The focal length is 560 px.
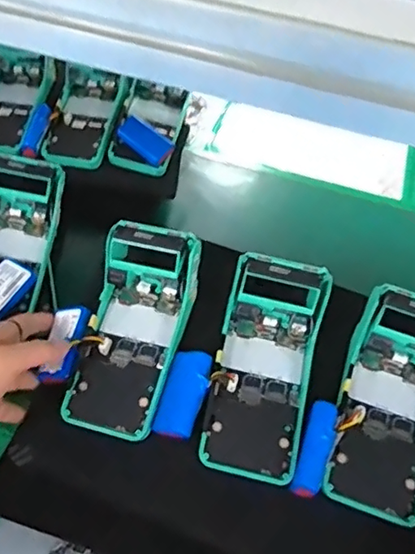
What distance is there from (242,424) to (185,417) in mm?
46

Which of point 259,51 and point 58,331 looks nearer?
point 259,51

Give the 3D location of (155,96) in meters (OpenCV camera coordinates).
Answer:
(-0.070, -0.241, 0.740)

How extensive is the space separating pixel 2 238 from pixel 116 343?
17.1 cm

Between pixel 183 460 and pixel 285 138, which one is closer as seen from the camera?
pixel 183 460

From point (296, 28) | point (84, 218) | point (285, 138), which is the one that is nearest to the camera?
point (296, 28)

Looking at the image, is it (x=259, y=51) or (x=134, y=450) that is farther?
(x=134, y=450)

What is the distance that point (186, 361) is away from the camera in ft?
1.473

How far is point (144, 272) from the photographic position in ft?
1.521

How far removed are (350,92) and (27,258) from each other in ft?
1.260

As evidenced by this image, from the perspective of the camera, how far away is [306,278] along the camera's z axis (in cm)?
45.2

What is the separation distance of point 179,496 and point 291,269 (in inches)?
8.87

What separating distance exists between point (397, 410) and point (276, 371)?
0.100 meters

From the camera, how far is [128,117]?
2.248 feet

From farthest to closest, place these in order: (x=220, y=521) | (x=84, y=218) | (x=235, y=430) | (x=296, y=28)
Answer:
(x=84, y=218) > (x=220, y=521) > (x=235, y=430) > (x=296, y=28)

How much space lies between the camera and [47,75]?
738 millimetres

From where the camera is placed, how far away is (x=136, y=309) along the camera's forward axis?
1.600 ft

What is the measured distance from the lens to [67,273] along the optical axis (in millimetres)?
664

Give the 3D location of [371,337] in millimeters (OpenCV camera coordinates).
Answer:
(130, 48, 453)

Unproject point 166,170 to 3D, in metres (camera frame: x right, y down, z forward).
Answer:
(-0.052, -0.134, 0.696)

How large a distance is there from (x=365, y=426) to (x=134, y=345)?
199 mm

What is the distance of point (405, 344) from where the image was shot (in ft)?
1.486

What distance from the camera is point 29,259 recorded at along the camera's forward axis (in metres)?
0.538
